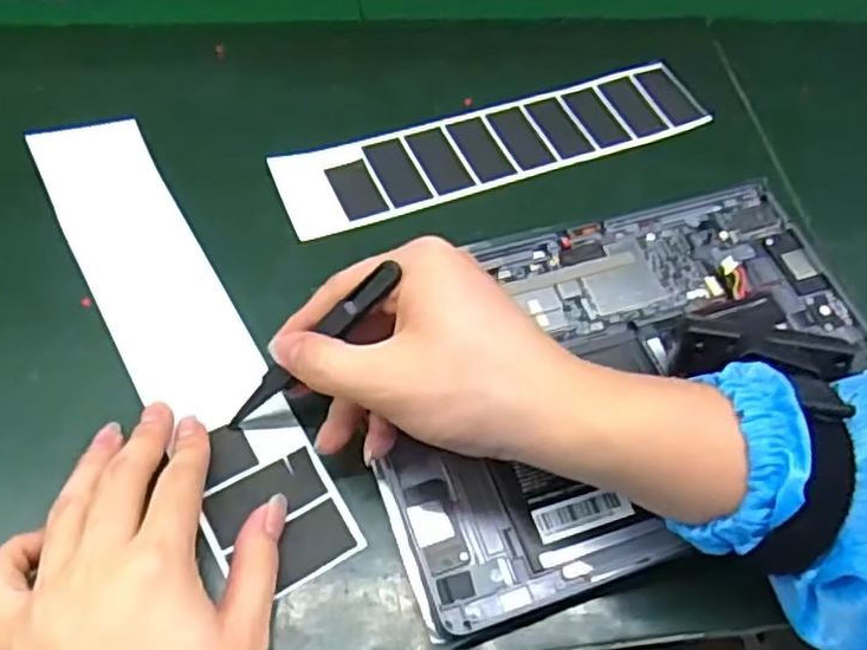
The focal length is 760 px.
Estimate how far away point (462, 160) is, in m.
0.447
